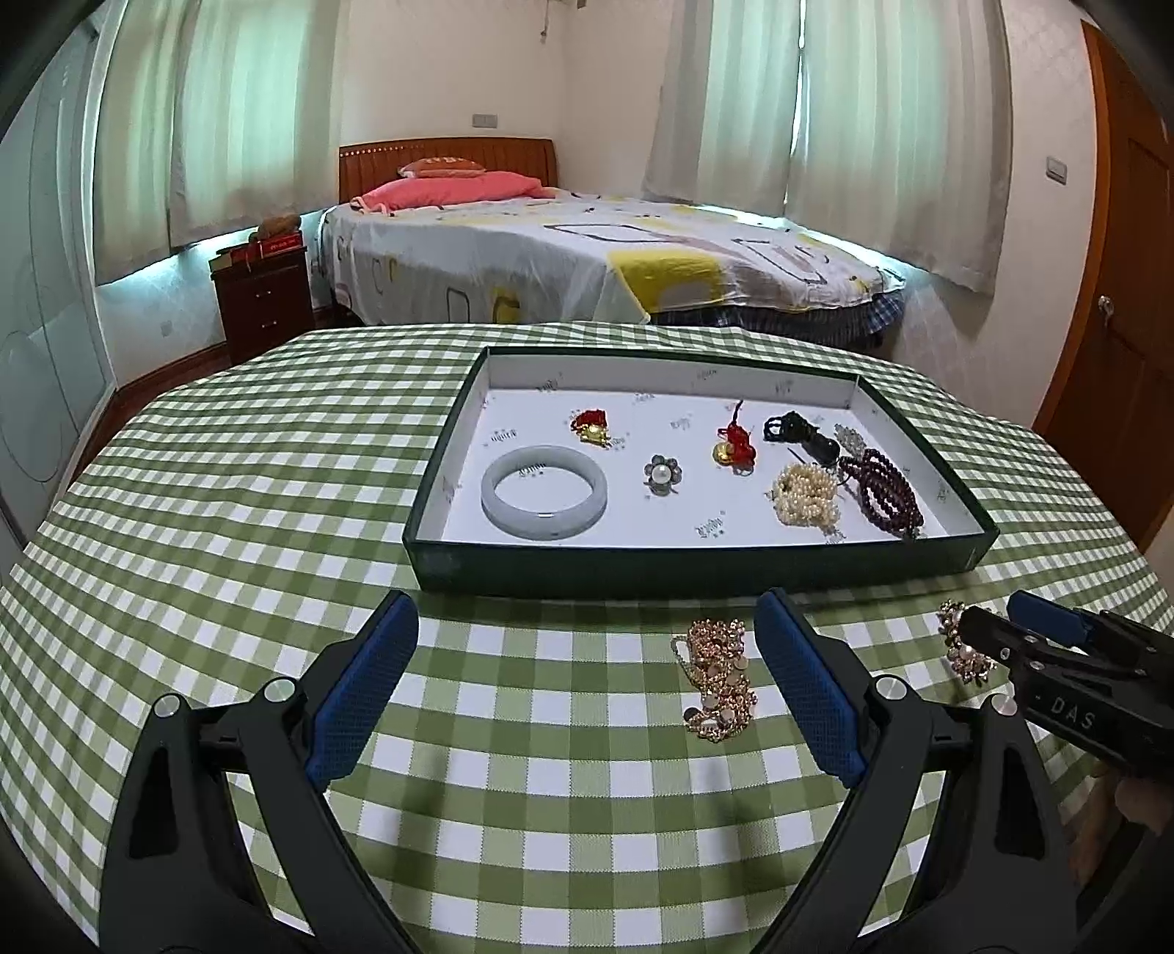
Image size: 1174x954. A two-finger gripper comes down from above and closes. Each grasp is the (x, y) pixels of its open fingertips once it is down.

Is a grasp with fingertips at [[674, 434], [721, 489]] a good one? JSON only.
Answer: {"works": false, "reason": "misses"}

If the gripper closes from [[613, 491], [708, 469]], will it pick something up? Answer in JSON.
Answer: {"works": true}

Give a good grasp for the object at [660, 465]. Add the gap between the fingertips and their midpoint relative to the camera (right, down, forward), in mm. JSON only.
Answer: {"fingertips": [[640, 452], [682, 513]], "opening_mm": 58, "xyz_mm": [41, 4, 254]}

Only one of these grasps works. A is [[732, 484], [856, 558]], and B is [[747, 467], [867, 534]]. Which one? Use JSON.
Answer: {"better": "B", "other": "slips"}

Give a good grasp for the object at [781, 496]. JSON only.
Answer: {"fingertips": [[760, 489], [843, 508]]}

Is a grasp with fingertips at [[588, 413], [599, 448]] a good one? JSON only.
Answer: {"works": false, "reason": "slips"}

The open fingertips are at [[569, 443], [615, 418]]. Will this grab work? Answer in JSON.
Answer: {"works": true}

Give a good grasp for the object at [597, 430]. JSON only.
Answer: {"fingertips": [[551, 444], [629, 417]]}

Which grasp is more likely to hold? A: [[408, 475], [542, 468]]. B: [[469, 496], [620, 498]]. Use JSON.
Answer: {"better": "B", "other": "slips"}

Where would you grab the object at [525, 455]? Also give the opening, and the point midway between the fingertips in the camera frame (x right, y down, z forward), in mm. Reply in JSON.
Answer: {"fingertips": [[471, 495], [617, 492]], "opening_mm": 79, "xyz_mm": [-23, 11, 242]}

